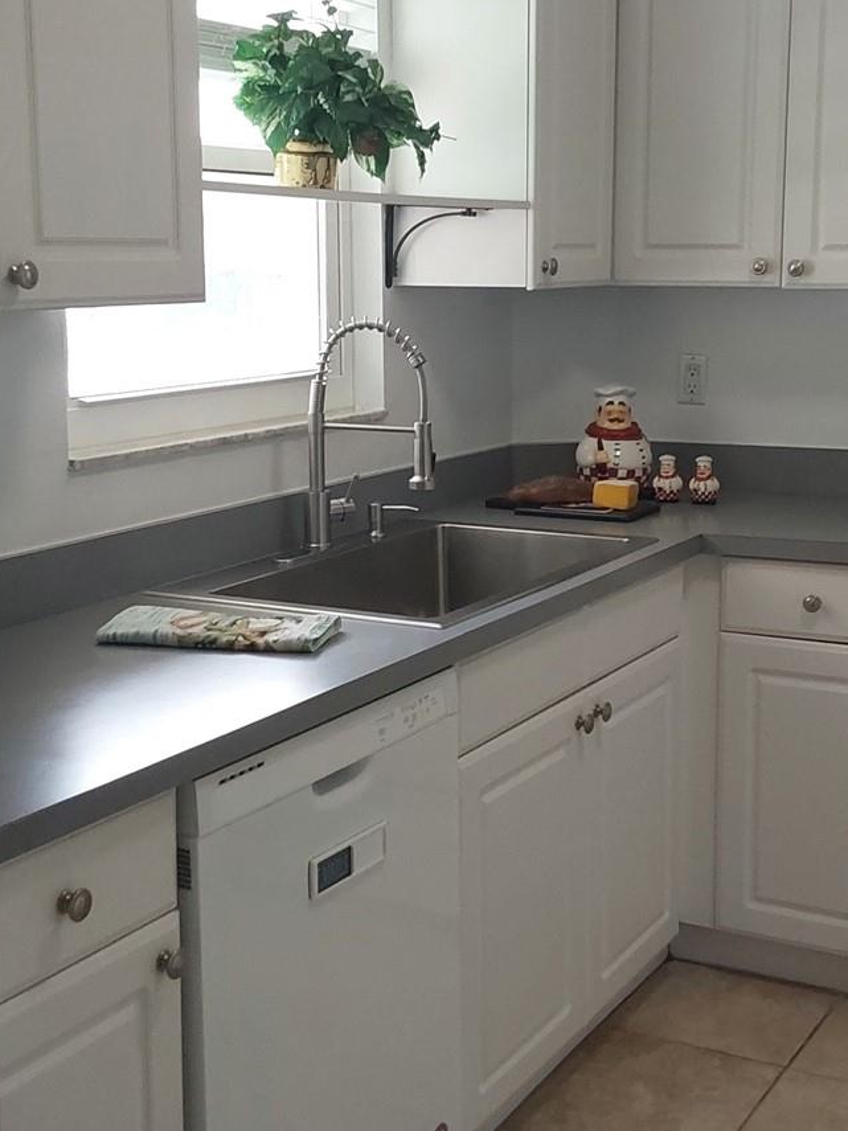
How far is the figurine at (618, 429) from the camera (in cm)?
376.1
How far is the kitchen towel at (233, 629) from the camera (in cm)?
240.2
